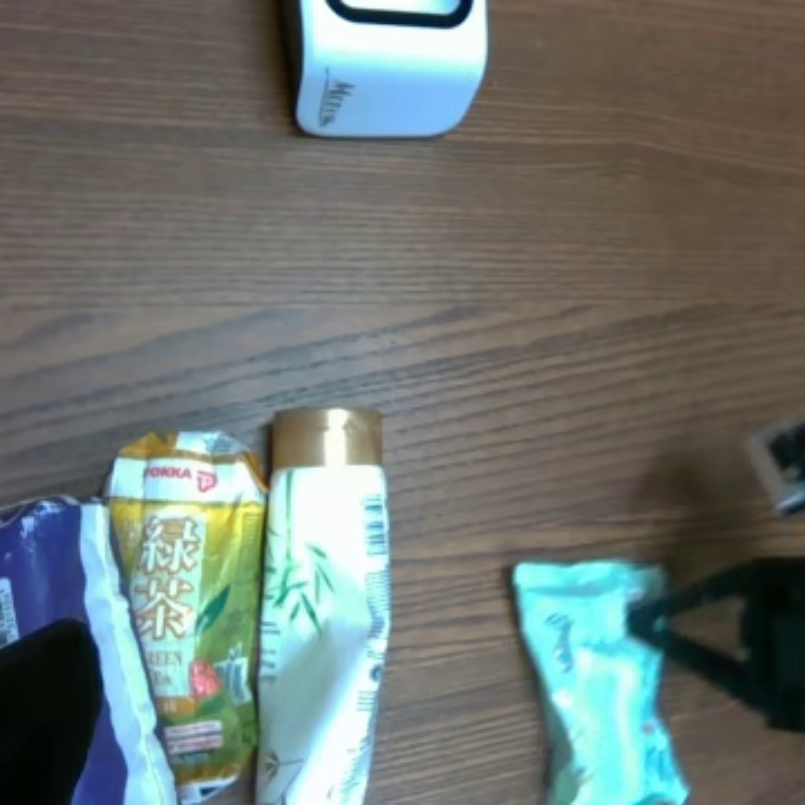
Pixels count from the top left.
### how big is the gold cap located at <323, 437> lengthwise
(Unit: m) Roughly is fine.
Roughly 0.05 meters.

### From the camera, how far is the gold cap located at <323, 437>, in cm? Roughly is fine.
Roughly 30 centimeters.

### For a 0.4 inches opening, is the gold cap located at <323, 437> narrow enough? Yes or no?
No.

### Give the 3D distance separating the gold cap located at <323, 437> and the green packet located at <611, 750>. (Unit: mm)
Roughly 207 millimeters.

